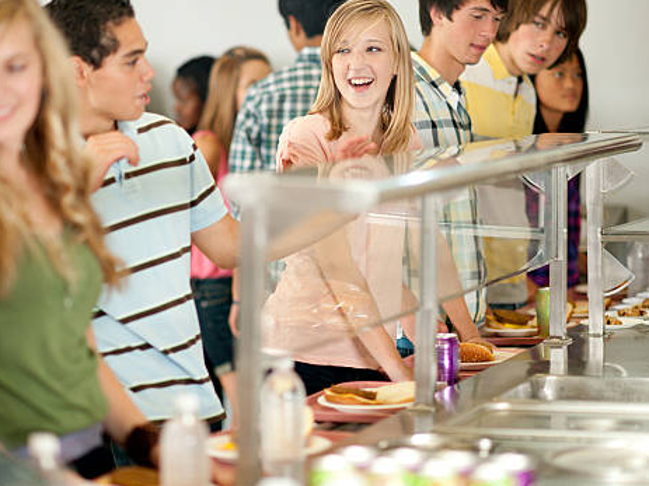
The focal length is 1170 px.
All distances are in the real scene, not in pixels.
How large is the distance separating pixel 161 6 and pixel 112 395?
303 cm

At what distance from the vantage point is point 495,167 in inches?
79.9

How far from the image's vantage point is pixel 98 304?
2.51m

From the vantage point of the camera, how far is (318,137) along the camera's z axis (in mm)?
3143

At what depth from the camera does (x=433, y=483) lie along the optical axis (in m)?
1.54

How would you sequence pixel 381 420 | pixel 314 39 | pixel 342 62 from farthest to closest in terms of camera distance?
pixel 314 39 > pixel 342 62 > pixel 381 420

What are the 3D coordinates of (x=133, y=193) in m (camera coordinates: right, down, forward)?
(-0.41, -0.11, 2.54)

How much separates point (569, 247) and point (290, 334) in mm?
3016

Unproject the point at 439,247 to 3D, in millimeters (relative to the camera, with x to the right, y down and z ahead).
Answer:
(222, 8, 2283)

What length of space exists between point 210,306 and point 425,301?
2.97 meters

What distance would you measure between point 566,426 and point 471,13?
183 centimetres

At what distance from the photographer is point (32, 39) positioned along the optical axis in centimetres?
188

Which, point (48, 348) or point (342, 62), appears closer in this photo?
point (48, 348)

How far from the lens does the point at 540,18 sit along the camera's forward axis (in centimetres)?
454

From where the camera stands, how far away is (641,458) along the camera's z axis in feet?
6.92

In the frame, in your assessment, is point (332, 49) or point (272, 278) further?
point (332, 49)

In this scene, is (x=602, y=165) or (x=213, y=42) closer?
(x=602, y=165)

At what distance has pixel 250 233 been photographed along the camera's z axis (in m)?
1.60

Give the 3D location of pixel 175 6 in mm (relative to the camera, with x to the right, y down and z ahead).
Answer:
(-621, -991, 4895)

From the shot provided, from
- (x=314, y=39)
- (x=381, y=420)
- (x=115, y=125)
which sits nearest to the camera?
(x=381, y=420)

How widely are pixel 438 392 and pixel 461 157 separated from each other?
568 mm

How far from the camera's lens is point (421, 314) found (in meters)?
2.22

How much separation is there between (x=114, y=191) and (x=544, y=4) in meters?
2.53
